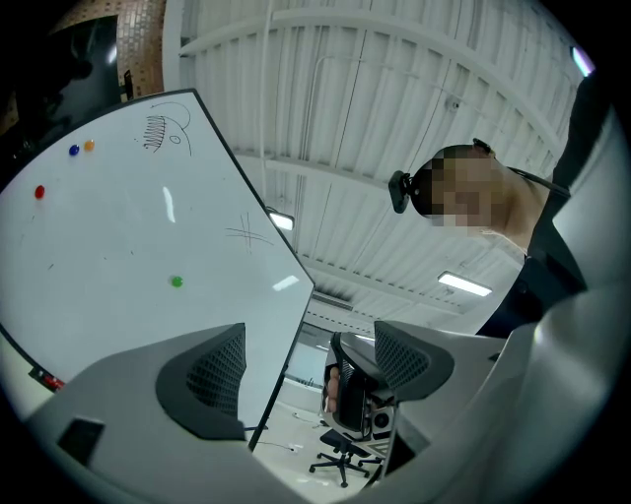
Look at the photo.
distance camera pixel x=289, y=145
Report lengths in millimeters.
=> 1486 mm, roughly.
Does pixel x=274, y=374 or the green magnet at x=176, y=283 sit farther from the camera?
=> Looks like pixel x=274, y=374.
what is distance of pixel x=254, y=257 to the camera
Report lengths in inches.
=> Close to 23.5 in.
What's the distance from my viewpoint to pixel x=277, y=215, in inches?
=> The camera is 70.1 in from pixel x=277, y=215.
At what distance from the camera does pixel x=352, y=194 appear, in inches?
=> About 67.7 in from the camera.
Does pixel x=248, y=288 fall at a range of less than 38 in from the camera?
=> yes
